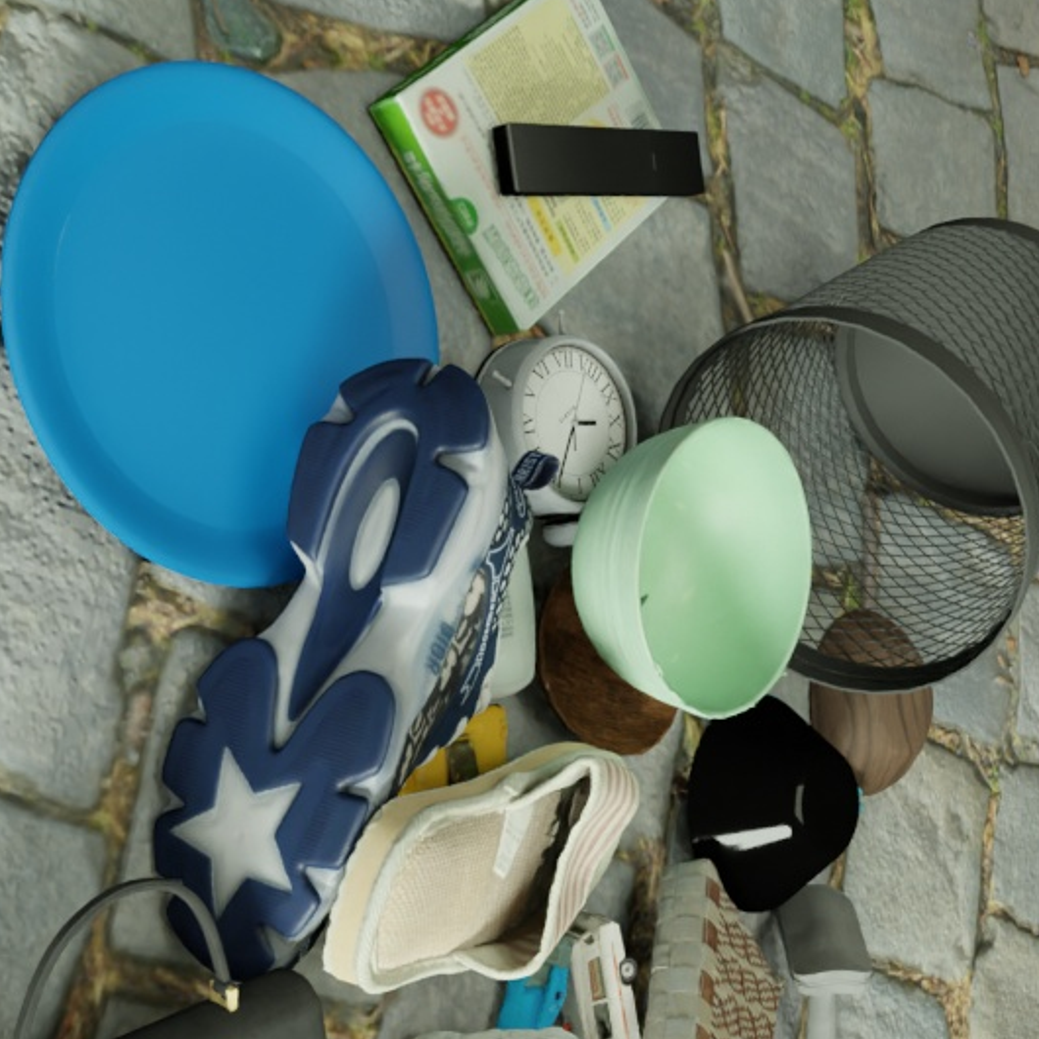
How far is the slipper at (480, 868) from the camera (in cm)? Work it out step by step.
Edge pixels: (329, 916), (638, 808)
Real span across the view ≈ 14.7 cm
Apparent span = √((638 − 329)² + (916 − 808)²) = 327 px
Focal length ≈ 1800 px
Distance = focal length × real span / apparent span = 1800 × 14.7 / 327 = 80.9 cm
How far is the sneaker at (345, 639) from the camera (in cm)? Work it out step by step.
Edge pixels: (487, 399), (231, 977)
Real span across the view ≈ 27.6 cm
Apparent span = √((487 − 231)² + (977 − 399)²) = 632 px
Distance = focal length × real span / apparent span = 1800 × 27.6 / 632 = 78.6 cm
